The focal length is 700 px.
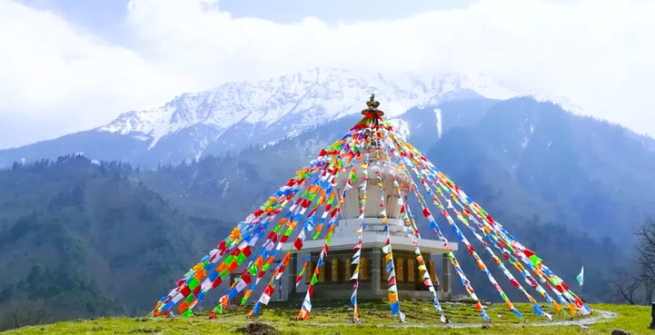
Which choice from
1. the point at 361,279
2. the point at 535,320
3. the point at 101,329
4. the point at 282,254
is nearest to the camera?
the point at 101,329

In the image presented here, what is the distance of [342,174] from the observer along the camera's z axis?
4548cm

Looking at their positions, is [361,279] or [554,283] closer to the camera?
[554,283]

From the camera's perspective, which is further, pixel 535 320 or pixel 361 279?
pixel 361 279

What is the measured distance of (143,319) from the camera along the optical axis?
34.8 m

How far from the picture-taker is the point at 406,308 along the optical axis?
3731 cm

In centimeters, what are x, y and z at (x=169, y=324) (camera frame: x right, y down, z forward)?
(-691, 691, 3131)

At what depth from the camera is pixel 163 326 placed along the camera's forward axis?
1210 inches

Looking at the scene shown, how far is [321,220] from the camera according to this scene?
41.2 m

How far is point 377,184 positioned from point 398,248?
4.69 meters

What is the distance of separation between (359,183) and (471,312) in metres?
11.8

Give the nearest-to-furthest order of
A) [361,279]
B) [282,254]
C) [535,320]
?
[535,320] → [361,279] → [282,254]

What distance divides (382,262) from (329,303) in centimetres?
415

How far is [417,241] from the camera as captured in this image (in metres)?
41.8

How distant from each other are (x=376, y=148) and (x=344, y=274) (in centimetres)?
822

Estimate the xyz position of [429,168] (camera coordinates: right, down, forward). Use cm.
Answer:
(584, 6, 3993)

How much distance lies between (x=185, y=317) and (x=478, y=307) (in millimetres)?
14864

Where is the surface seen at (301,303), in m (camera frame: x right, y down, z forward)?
(-1.60, 8.39, 43.27)

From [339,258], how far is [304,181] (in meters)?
5.99

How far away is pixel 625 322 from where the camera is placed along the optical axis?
3497 centimetres

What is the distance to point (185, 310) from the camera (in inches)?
1396

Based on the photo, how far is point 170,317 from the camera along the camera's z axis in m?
35.6

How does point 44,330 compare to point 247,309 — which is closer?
point 44,330
